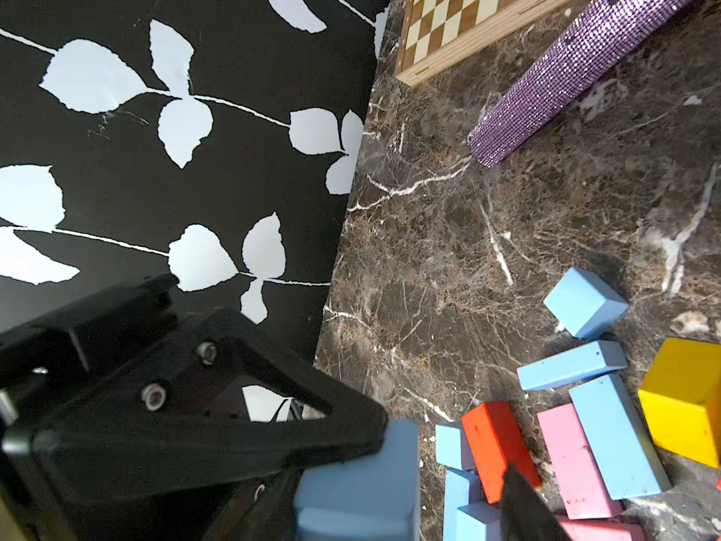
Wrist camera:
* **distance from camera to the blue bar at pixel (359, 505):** 3.3 inches
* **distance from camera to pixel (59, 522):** 3.5 inches
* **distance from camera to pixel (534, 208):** 11.0 inches
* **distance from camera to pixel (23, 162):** 18.9 inches
